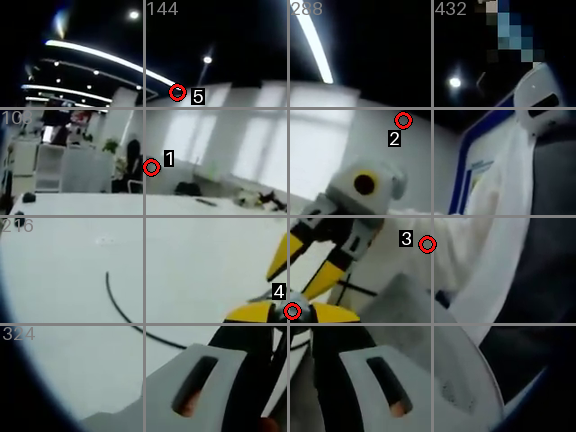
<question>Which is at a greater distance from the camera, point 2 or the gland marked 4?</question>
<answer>Point 2 is more distant.</answer>
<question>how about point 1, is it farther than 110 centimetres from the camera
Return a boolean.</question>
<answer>true</answer>
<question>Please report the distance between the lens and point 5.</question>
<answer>About 301 centimetres.</answer>
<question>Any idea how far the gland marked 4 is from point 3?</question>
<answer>I get 28 centimetres.</answer>
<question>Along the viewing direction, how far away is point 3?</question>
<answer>Close to 26 centimetres.</answer>
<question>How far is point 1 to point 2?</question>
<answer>It's about 367 centimetres.</answer>
